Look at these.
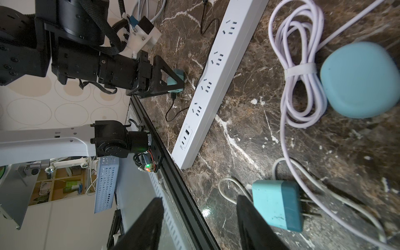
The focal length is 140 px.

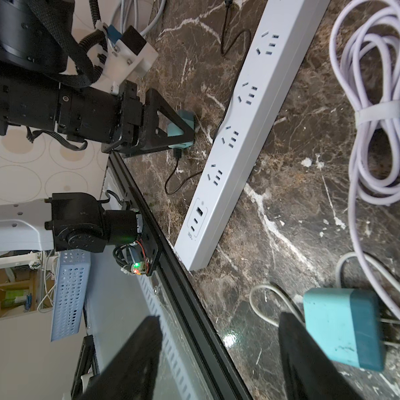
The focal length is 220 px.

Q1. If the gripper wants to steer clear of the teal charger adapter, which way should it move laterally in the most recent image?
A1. left

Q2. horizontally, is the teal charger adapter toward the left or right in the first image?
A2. right

